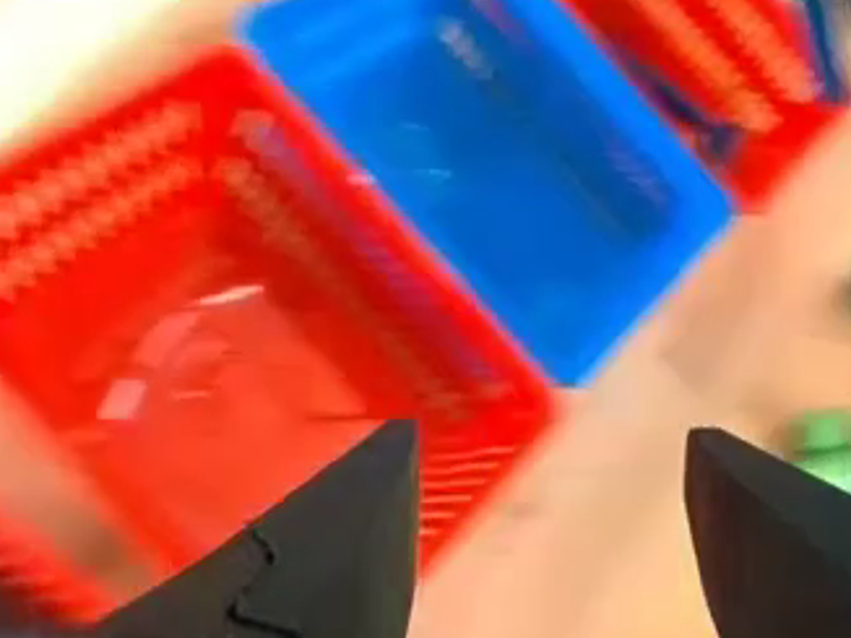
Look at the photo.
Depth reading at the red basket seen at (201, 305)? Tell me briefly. Roughly 303 millimeters.
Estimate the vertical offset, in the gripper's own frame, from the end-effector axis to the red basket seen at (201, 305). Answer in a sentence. Shift 46 millimeters down.
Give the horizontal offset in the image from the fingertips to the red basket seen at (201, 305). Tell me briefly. Close to 110 millimeters left.
